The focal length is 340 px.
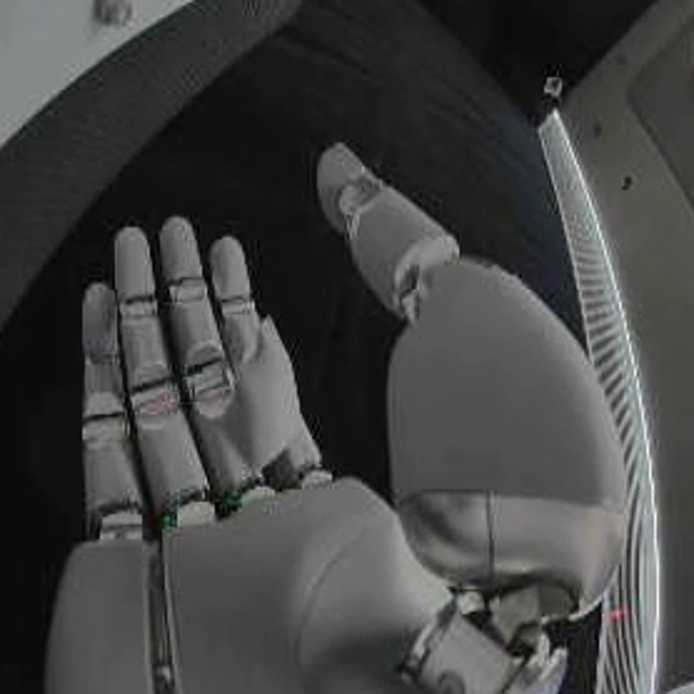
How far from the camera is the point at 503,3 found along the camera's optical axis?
1844mm

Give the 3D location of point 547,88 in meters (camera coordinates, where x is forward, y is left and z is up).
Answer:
(2.097, -1.664, 1.611)

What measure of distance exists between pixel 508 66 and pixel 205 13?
268.4 cm

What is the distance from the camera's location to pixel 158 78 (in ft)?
0.86

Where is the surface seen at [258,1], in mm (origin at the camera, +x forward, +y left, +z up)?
(371, 128, 403)

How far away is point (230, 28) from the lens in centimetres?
34.8

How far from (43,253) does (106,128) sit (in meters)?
0.11

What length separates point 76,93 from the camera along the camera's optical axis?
165mm

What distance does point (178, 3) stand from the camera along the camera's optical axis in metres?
0.21

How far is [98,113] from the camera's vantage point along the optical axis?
204 mm

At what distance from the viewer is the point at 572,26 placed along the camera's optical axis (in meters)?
1.79

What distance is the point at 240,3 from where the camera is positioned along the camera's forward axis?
1.081 feet

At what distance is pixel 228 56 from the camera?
1.295 feet

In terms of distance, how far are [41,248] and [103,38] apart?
15.4cm

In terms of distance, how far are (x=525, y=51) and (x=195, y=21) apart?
9.247ft

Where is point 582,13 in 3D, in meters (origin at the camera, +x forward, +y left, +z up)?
(1.694, -1.898, 1.987)

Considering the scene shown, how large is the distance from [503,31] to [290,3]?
7.967 ft

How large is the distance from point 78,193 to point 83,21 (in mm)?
142
